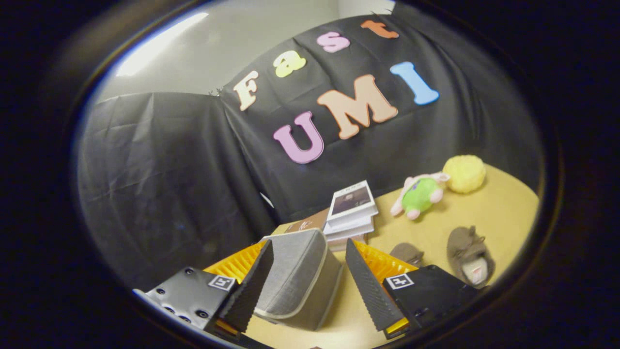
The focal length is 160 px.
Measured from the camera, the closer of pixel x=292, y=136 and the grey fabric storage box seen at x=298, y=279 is the grey fabric storage box seen at x=298, y=279.
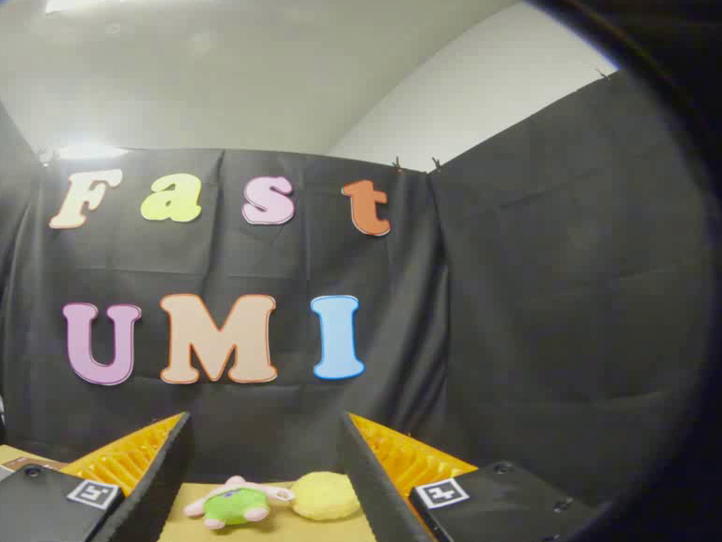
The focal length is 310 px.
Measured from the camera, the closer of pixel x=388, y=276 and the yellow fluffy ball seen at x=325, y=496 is the yellow fluffy ball seen at x=325, y=496.
